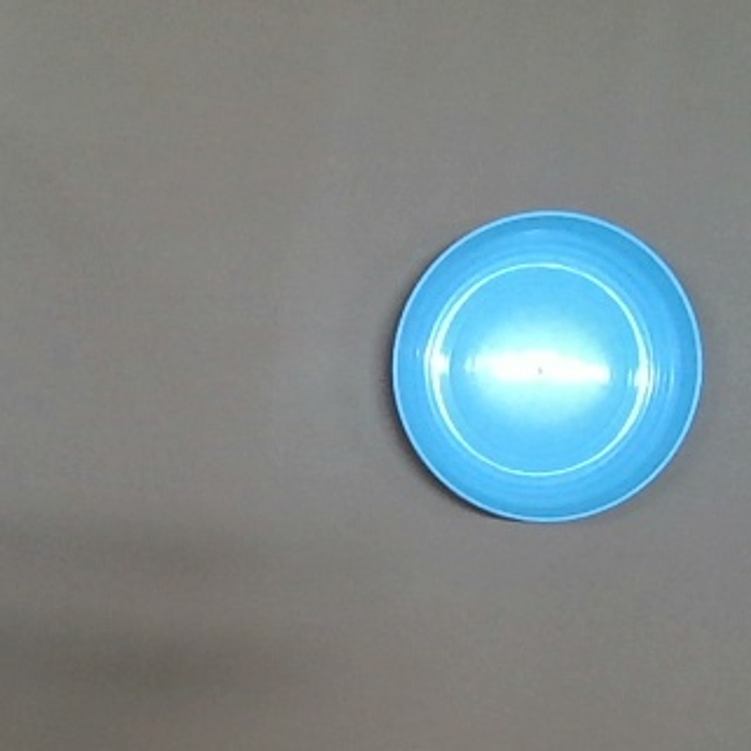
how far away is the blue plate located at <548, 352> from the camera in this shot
592 mm
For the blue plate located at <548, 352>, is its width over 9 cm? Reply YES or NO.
YES
